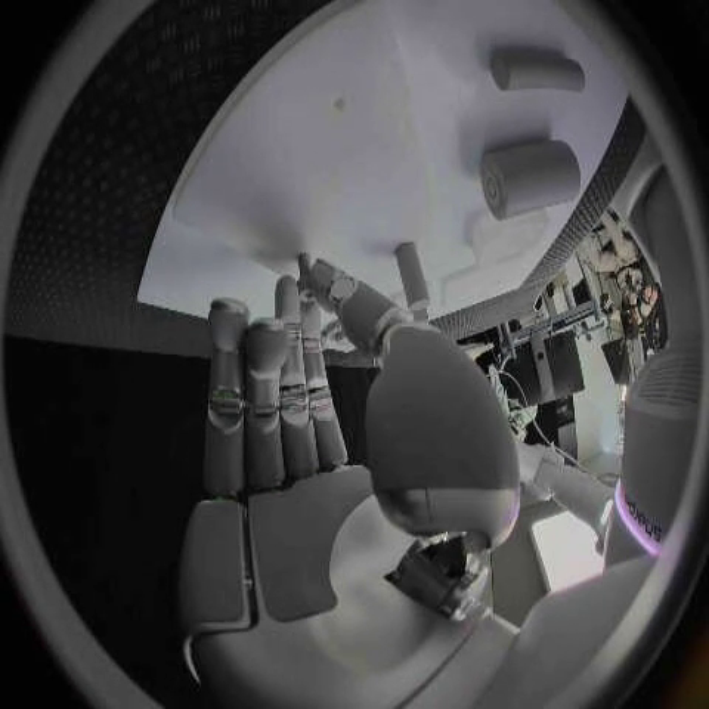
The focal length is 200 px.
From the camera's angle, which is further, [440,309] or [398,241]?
[440,309]

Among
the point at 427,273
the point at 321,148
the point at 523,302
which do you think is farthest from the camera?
the point at 523,302

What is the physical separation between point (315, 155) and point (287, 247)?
0.057 metres

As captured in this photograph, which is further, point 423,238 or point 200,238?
point 423,238

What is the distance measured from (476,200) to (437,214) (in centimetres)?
3.1

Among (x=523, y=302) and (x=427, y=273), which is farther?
(x=523, y=302)

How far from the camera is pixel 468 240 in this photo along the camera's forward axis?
152mm

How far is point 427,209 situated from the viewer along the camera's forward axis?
116mm

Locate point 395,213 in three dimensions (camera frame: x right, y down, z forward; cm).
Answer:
(3.0, -7.4, 11.6)

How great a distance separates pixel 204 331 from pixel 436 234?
267mm

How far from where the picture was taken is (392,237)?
0.137m

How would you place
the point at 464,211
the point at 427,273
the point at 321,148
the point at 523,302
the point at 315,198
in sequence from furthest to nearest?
the point at 523,302 > the point at 427,273 > the point at 464,211 > the point at 315,198 > the point at 321,148

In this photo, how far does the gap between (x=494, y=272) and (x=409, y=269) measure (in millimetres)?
173

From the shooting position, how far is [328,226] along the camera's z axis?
0.377ft

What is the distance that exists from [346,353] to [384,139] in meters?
0.412

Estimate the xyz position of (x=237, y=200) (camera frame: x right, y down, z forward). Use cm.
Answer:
(-5.6, -6.1, 7.8)

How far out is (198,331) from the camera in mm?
202

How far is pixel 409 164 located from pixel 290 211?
0.069 meters

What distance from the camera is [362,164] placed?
0.082 meters

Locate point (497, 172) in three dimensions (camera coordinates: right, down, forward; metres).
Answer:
(0.078, -0.077, 0.070)

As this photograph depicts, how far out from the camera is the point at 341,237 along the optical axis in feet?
0.414

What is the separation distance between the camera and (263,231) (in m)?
0.102

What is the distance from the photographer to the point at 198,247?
0.095m
